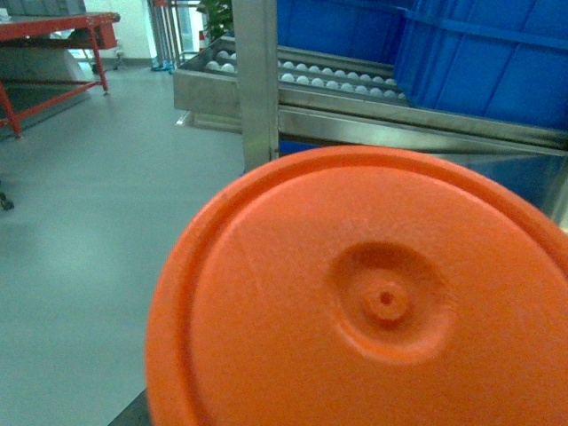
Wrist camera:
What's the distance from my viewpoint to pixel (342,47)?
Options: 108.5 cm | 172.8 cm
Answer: 108.5 cm
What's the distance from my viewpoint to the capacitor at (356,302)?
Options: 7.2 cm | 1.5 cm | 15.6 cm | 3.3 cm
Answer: 7.2 cm
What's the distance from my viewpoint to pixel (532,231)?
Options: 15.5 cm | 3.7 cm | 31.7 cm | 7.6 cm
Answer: 7.6 cm
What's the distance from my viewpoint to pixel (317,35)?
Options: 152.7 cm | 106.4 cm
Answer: 106.4 cm
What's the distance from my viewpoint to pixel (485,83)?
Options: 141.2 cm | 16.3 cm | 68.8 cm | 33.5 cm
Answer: 68.8 cm
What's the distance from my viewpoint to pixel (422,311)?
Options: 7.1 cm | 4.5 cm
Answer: 7.1 cm
